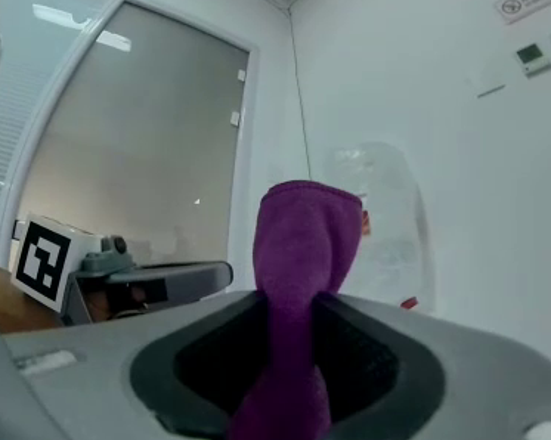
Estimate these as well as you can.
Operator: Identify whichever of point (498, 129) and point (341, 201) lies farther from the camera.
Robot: Point (498, 129), it's more distant.
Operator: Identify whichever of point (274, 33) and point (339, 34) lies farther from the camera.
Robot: Point (274, 33), it's more distant.
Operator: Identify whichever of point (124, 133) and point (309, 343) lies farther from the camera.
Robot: Point (124, 133), it's more distant.
